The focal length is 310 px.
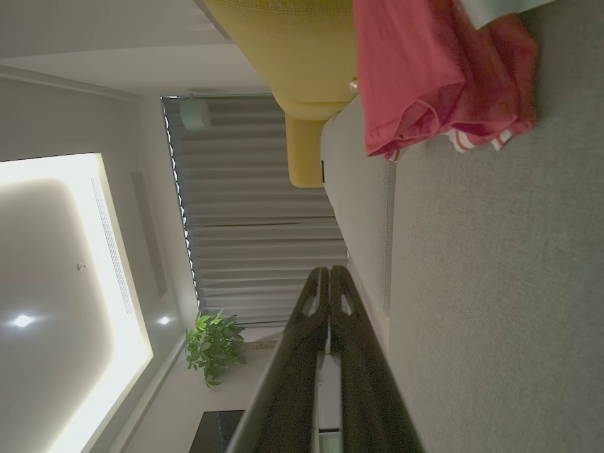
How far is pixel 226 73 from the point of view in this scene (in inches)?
97.57

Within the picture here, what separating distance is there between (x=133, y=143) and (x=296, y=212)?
1.950 meters

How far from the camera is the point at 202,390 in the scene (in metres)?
3.289

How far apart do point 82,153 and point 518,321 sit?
3.365m

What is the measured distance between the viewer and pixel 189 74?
2517mm

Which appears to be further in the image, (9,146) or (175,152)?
(175,152)

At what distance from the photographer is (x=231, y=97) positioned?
3.649m

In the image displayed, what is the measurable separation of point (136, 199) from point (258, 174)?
1.363 metres

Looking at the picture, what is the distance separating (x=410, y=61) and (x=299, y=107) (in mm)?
1654

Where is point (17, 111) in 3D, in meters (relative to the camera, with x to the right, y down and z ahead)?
(-1.884, -0.759, 2.180)

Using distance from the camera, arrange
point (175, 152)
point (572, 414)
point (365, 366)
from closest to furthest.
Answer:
1. point (365, 366)
2. point (572, 414)
3. point (175, 152)

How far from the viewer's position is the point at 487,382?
0.179 meters

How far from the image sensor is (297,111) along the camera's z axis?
1.911 metres

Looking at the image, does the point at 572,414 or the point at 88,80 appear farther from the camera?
the point at 88,80

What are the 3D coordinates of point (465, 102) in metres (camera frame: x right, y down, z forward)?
(0.080, -0.060, 0.149)

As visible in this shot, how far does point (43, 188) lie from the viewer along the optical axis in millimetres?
2382

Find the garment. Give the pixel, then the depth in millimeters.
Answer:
(426, 81), 169 millimeters

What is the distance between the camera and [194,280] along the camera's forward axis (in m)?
4.227
